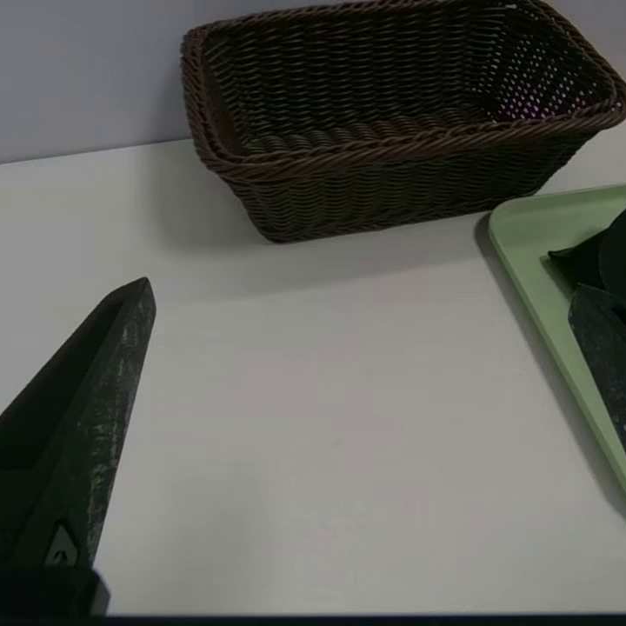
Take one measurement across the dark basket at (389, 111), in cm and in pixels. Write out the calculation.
Real size ~ 29.6 cm
Edges: (194, 139), (618, 77)
Size in pixels = sqrt((618 - 194)**2 + (139 - 77)**2) = 429 px
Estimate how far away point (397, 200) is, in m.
0.412
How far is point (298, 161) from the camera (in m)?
0.340
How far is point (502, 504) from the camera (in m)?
0.303
